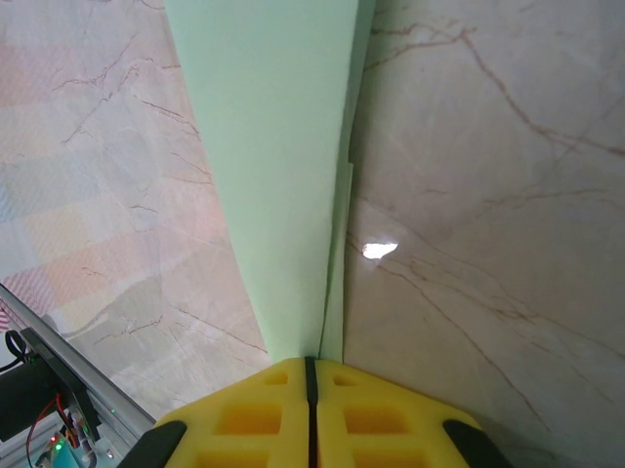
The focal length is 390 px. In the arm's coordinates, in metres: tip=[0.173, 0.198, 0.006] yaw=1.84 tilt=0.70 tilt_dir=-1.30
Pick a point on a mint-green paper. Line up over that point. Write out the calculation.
Mint-green paper: at (271, 67)
Spot straight below the gripper: (318, 375)
Gap right in the picture ~ -0.009 m
Gap up in the picture ~ 0.070 m
Picture right, in the arm's axes = (cos(yaw), sin(yaw)) = (cos(1.84), sin(1.84)) = (-0.266, 0.964)
Picture up, in the arm's axes = (-sin(yaw), cos(yaw)) = (-0.964, -0.266)
Move = gap right * picture right + gap up * picture up = -0.009 * (-0.266, 0.964) + 0.070 * (-0.964, -0.266) = (-0.065, -0.027) m
Target = tip + move = (0.173, 0.198) + (-0.065, -0.027) = (0.108, 0.171) m
Length of the move = sqrt((-0.065)**2 + (-0.027)**2) = 0.070 m
Lined up to begin with (within 0.02 m)? 0.070 >= 0.02, so no
